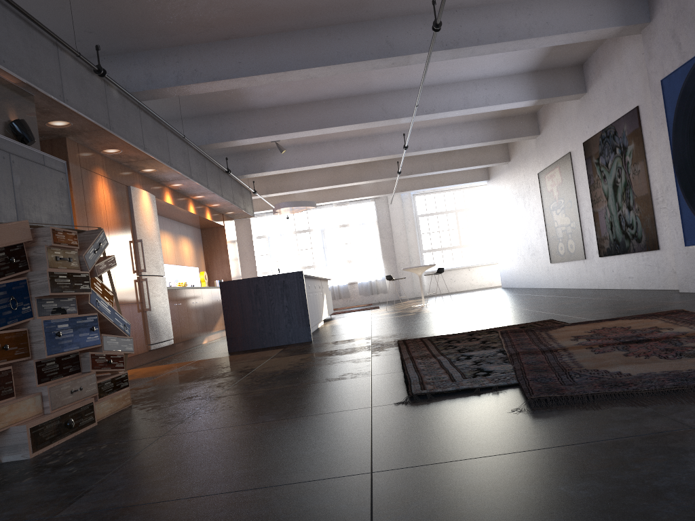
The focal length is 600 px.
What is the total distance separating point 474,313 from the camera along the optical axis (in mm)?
9118

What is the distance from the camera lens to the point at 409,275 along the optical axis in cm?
2173

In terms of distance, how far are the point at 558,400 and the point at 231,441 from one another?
4.95ft

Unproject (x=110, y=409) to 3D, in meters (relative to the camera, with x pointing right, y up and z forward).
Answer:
(-1.78, -0.92, 4.07)

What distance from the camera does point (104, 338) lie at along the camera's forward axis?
4.18 metres

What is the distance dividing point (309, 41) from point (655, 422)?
6.72 meters

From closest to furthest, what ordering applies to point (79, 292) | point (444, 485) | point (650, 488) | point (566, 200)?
point (650, 488)
point (444, 485)
point (79, 292)
point (566, 200)

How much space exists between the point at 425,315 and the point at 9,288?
7.57m

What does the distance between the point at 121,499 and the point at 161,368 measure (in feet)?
17.4

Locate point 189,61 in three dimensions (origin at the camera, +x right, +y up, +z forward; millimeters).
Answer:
(-2324, 2688, 7609)

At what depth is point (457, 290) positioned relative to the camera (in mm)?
22024

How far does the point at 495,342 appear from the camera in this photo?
16.5 feet

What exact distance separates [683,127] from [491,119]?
6550mm

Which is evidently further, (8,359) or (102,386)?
(102,386)

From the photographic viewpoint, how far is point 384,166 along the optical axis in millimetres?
16318

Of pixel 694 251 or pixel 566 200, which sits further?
pixel 566 200

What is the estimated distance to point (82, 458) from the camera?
2853 mm

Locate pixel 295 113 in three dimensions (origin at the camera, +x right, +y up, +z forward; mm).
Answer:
(-1357, 2797, 10502)

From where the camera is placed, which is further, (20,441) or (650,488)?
(20,441)

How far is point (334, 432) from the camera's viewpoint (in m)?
2.69

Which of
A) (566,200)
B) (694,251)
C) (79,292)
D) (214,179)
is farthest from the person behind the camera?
(566,200)

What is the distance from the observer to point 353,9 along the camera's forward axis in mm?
7265

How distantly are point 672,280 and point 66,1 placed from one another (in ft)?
27.0
